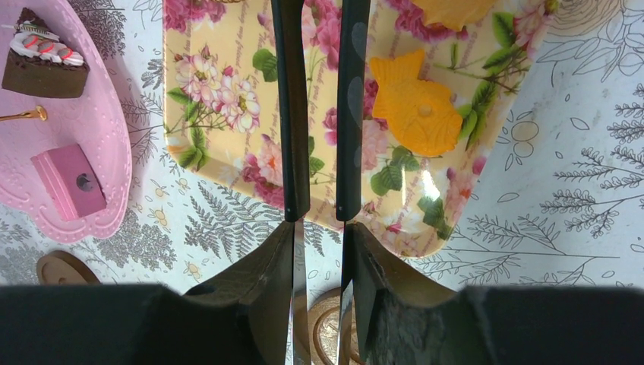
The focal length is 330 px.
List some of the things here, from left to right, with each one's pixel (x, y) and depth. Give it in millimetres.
chocolate cake slice: [39, 65]; 239 mm
gold fork: [39, 112]; 302 mm
round wooden coaster: [56, 267]; 396 mm
pink cake slice: [66, 174]; 289 mm
pink plate: [96, 120]; 285 mm
floral tray: [222, 120]; 237 mm
round wooden coaster: [323, 315]; 263 mm
orange fish-shaped pastry: [421, 115]; 171 mm

